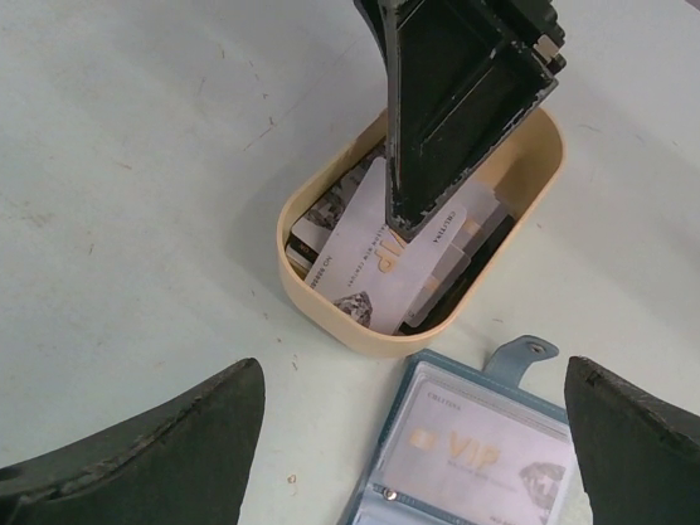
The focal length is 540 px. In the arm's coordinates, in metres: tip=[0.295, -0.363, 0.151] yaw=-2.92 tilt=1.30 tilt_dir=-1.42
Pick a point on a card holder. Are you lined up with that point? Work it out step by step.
Card holder: pixel (455, 509)
Spot straight below the gripper: (353, 447)
Error right in the image ≈ 0.050 m
Error up in the image ≈ -0.030 m
Image right, in the arm's axes = (cos(yaw), sin(yaw)) = (cos(-2.92), sin(-2.92)) = (-0.976, -0.220)
Image up, in the arm's axes = (-sin(yaw), cos(yaw)) = (0.220, -0.976)
Move = error right × image right + error up × image up = 0.050 × (-0.976, -0.220) + (-0.030) × (0.220, -0.976) = (-0.055, 0.018) m
New position = tip + move = (0.295, -0.363) + (-0.055, 0.018) = (0.240, -0.345) m
Length of the move = √((-0.055)² + 0.018²) = 0.058 m
Lined up (within 0.02 m)? 0.058 ≥ 0.02, so no
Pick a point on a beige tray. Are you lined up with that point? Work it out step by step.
Beige tray: pixel (518, 170)
Spot straight below the gripper: (353, 447)
Error right in the image ≈ 0.098 m
Error up in the image ≈ 0.178 m
Image right, in the arm's axes = (cos(yaw), sin(yaw)) = (cos(-2.92), sin(-2.92)) = (-0.976, -0.220)
Image up, in the arm's axes = (-sin(yaw), cos(yaw)) = (0.220, -0.976)
Move = error right × image right + error up × image up = 0.098 × (-0.976, -0.220) + 0.178 × (0.220, -0.976) = (-0.056, -0.195) m
New position = tip + move = (0.295, -0.363) + (-0.056, -0.195) = (0.239, -0.558) m
Length of the move = √((-0.056)² + (-0.195)²) = 0.203 m
Lined up (within 0.02 m)? 0.203 ≥ 0.02, so no
